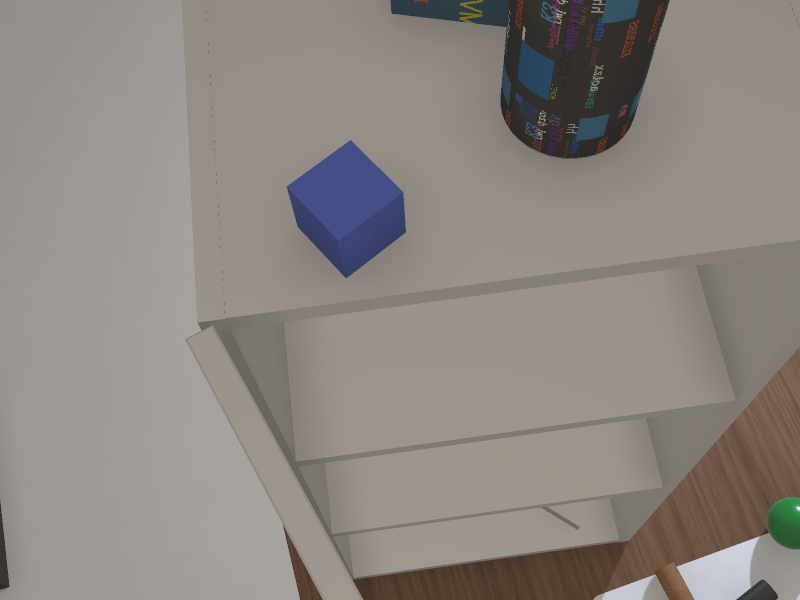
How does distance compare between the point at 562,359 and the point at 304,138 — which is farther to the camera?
the point at 562,359

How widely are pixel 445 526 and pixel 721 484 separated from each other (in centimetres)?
32.6

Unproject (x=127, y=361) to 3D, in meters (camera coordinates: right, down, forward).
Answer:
(-0.527, 0.119, 1.889)

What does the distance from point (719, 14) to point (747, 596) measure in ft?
2.492

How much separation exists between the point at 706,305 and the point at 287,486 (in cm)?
39.9

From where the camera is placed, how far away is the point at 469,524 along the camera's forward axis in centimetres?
111.6

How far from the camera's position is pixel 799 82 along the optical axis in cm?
48.6

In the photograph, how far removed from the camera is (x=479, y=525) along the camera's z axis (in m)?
1.115

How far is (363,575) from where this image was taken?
1.096 m

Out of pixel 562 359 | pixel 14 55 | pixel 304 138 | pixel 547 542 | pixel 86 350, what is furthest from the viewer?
pixel 14 55

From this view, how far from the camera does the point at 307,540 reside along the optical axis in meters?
0.399

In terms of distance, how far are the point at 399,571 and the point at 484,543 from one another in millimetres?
101

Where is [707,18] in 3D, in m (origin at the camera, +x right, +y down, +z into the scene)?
(0.159, -0.146, 0.505)

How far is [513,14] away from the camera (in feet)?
1.350

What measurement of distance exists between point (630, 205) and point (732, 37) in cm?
11.6

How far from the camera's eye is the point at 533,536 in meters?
1.107

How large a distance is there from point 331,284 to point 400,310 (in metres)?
0.259

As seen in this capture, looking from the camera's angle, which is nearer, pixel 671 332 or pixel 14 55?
pixel 671 332

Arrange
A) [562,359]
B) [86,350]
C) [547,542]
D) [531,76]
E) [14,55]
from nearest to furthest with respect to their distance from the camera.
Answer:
[531,76]
[562,359]
[547,542]
[86,350]
[14,55]

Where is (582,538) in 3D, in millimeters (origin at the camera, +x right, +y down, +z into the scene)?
(207, 270, 1104)

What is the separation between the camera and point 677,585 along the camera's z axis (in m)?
1.066

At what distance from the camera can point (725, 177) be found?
0.464m

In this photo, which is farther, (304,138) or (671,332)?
(671,332)
